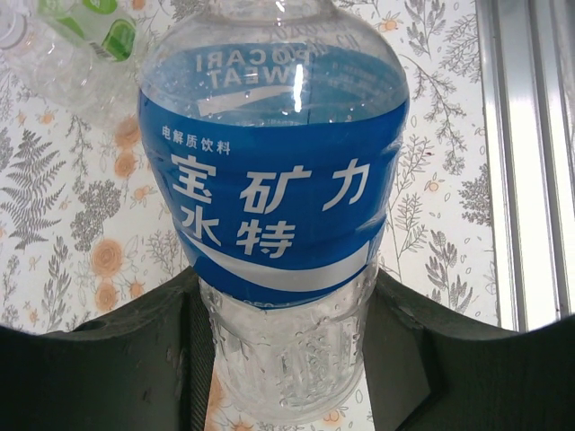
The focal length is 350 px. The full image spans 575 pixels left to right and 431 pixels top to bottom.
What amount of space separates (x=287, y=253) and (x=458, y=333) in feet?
0.119

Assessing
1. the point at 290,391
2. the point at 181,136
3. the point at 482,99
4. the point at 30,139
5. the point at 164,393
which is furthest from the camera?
the point at 30,139

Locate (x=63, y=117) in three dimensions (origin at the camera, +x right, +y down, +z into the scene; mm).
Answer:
(-278, -125, 439)

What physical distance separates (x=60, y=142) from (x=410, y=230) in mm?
419

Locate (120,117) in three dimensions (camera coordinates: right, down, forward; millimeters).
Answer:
(-193, -118, 414)

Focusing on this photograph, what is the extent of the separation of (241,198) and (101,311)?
14.69 inches

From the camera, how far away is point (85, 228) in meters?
0.397

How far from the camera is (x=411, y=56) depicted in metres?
0.336

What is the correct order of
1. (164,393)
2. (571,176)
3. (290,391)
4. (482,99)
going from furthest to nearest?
(482,99) > (571,176) > (290,391) > (164,393)

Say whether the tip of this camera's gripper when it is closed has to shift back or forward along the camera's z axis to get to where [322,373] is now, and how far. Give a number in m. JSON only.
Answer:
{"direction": "back", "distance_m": 0.042}

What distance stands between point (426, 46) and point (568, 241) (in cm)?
21.1

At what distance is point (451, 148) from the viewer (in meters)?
0.310

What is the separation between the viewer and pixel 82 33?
0.355m

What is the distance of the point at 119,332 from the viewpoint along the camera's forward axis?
6.9 cm

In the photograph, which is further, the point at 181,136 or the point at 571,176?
the point at 571,176

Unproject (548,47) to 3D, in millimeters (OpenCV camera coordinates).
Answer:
(232, -148, 306)

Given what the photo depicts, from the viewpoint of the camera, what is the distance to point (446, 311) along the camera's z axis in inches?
3.38

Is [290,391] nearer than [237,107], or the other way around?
[237,107]

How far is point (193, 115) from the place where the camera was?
60 millimetres

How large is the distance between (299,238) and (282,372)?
0.053 metres

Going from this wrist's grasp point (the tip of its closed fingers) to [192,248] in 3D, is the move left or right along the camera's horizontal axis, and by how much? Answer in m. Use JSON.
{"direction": "left", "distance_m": 0.022}

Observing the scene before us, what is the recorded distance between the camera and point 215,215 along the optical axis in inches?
2.65

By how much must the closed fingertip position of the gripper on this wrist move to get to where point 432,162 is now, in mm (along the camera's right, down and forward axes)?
(131, -67, 163)

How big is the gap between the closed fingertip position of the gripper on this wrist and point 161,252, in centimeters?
25.3

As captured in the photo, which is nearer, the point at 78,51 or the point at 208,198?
the point at 208,198

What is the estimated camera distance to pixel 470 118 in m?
0.311

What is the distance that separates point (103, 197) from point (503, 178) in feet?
1.327
